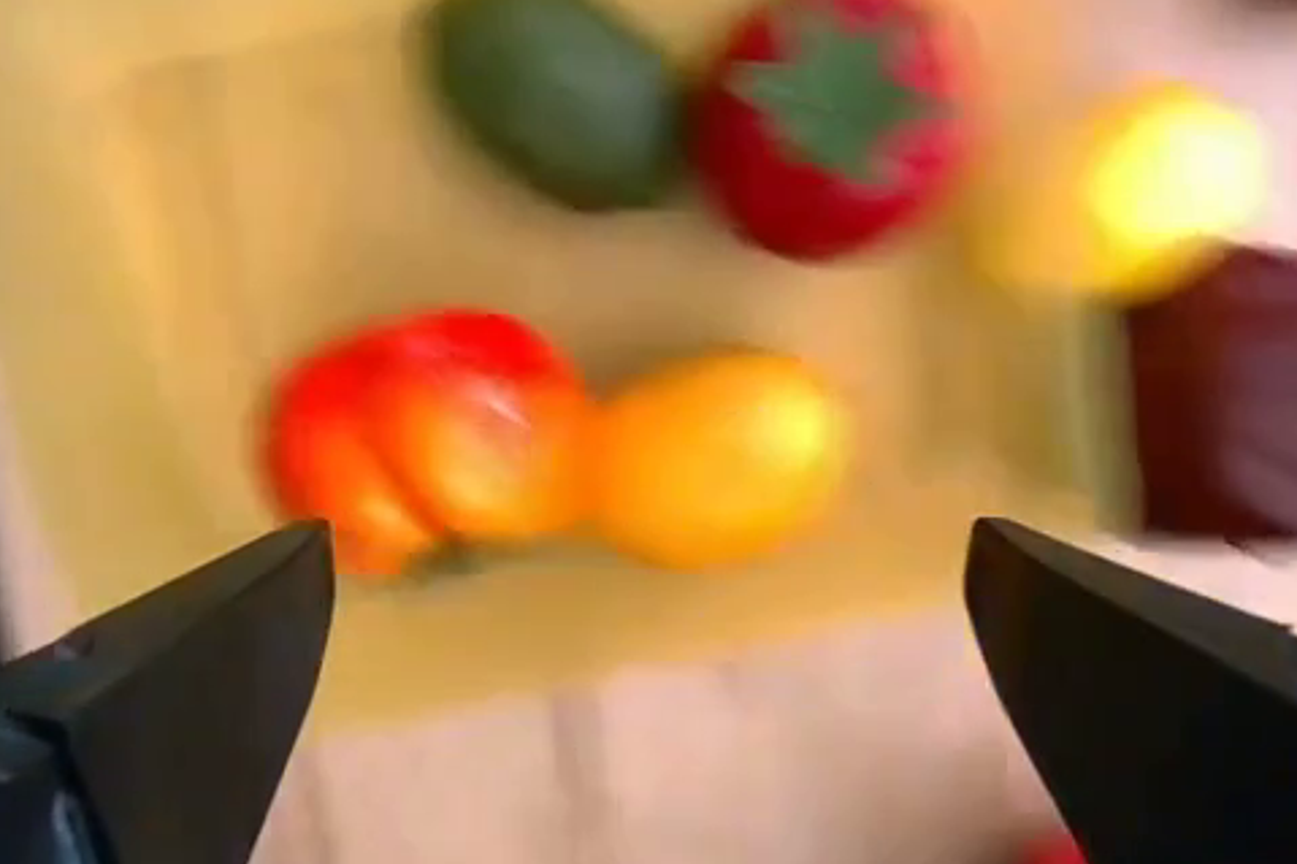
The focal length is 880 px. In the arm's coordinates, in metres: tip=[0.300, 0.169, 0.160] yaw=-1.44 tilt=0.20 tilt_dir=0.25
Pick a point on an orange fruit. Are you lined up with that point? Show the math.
Orange fruit: at (724, 453)
Where the gripper would land: (625, 408)
Offset right in the picture ≈ 0.025 m
Offset up in the picture ≈ -0.009 m
Picture right, in the arm's axes = (cos(yaw), sin(yaw)) = (cos(-1.44), sin(-1.44)) = (0.130, -0.991)
Picture up, in the arm's axes = (-sin(yaw), cos(yaw)) = (0.991, 0.130)
Move = offset right * picture right + offset up * picture up = 0.025 * (0.130, -0.991) + (-0.009) * (0.991, 0.130) = (-0.006, -0.026) m
Target = tip + move = (0.300, 0.169) + (-0.006, -0.026) = (0.294, 0.143) m
Length of the move = sqrt((-0.006)^2 + (-0.026)^2) = 0.027 m
Lined up (within 0.02 m)? 0.027 >= 0.02, so no
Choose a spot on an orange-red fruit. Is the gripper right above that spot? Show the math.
Orange-red fruit: at (418, 440)
Where the gripper would land: (625, 408)
Offset right in the picture ≈ -0.048 m
Offset up in the picture ≈ -0.003 m
Picture right, in the arm's axes = (cos(yaw), sin(yaw)) = (cos(-1.44), sin(-1.44)) = (0.130, -0.991)
Picture up, in the arm's axes = (-sin(yaw), cos(yaw)) = (0.991, 0.130)
Move = offset right * picture right + offset up * picture up = -0.048 * (0.130, -0.991) + (-0.003) * (0.991, 0.130) = (-0.009, 0.047) m
Target = tip + move = (0.300, 0.169) + (-0.009, 0.047) = (0.291, 0.216) m
Length of the move = sqrt((-0.009)^2 + 0.047^2) = 0.048 m
Lined up (within 0.02 m)? 0.048 >= 0.02, so no
